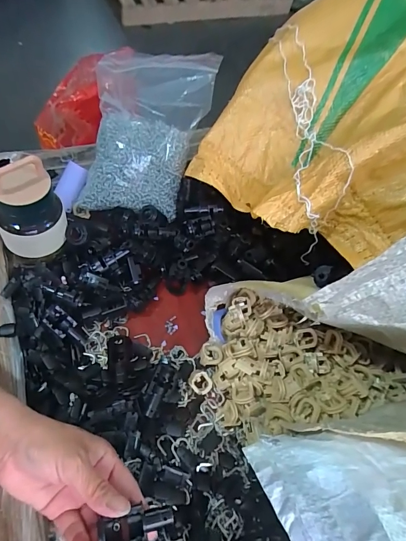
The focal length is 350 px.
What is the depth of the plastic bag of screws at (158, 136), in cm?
44.1
